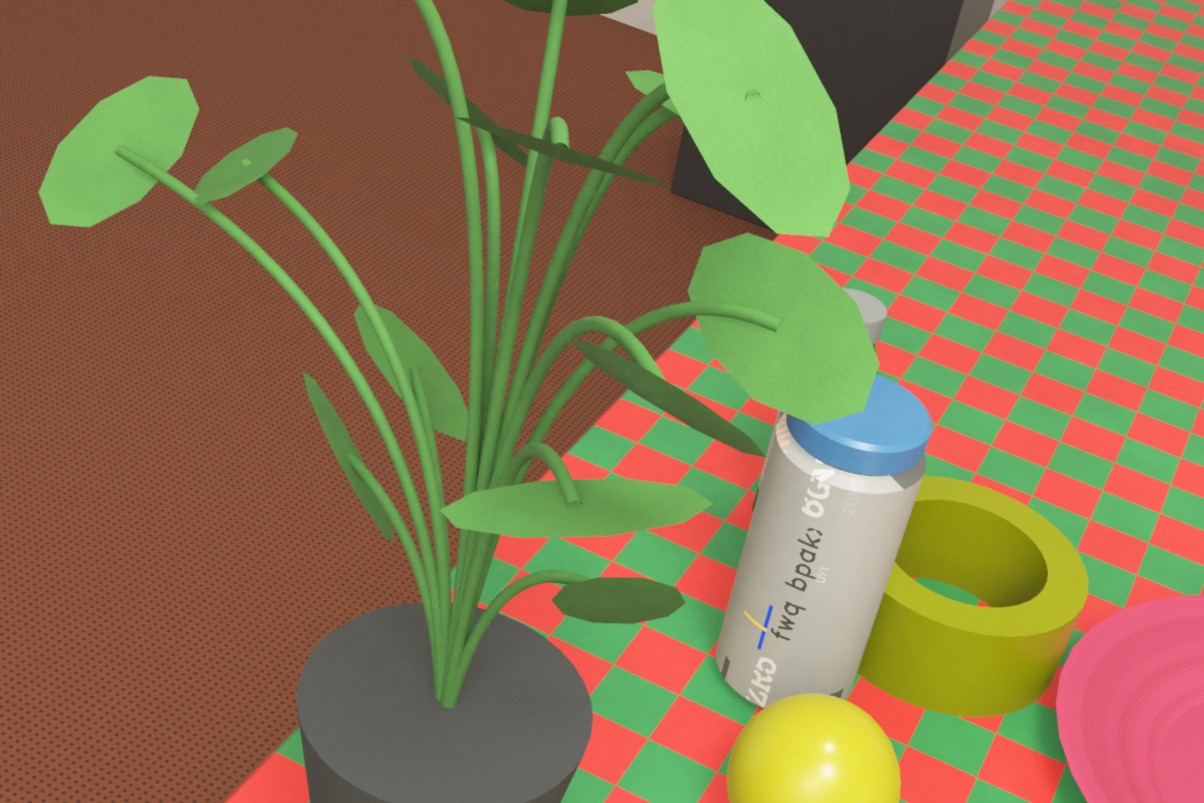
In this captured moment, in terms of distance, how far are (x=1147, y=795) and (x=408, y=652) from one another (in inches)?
13.07

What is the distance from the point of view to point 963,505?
0.820 metres

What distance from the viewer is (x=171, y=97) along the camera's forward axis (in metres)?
0.594

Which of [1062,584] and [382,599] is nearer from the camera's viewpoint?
[1062,584]

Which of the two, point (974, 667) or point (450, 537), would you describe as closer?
point (974, 667)

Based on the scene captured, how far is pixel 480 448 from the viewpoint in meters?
0.536

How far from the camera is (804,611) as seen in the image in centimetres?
71.0

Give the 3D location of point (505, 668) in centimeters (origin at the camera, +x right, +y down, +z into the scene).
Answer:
(-3.4, 9.4, 61.1)

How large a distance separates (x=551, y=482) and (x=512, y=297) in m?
0.058

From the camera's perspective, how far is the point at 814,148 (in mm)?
388

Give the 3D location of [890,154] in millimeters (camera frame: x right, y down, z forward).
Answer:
(208, -178, 1252)

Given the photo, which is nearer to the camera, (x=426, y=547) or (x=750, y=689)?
(x=426, y=547)

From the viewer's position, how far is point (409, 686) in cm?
59.5

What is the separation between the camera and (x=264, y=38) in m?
3.056

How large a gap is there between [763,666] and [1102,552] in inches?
9.74

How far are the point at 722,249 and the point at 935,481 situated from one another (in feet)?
1.274

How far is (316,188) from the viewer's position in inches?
103.77

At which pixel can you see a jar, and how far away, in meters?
(822, 547), 0.691 meters
